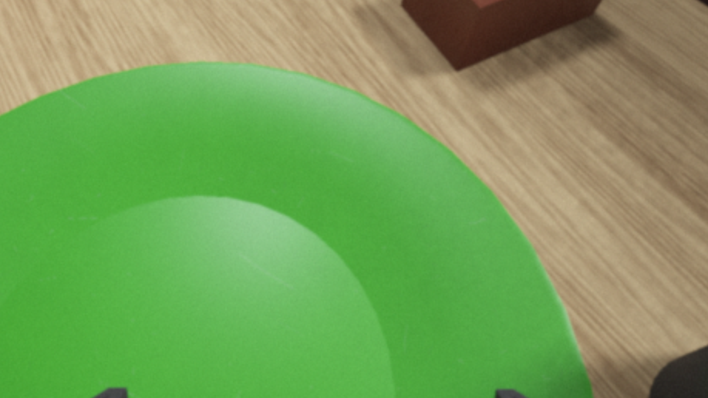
Looking at pixel x=363, y=71 and the plate @ x=195, y=292, the camera sits closer to the plate @ x=195, y=292.
Relative to the camera, pixel x=88, y=378 sits at a depth of 15 cm.
The plate @ x=195, y=292 and pixel x=363, y=71 sit about 13 cm from each other.
